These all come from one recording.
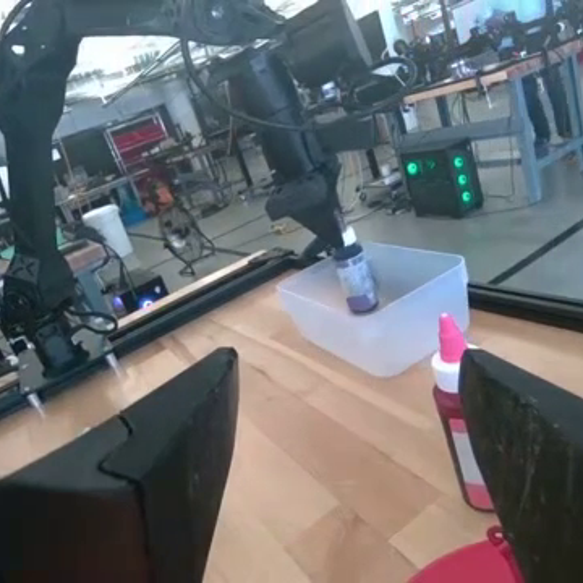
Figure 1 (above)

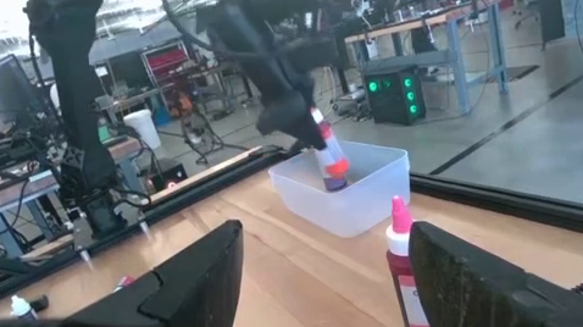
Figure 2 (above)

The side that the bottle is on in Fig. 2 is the right.
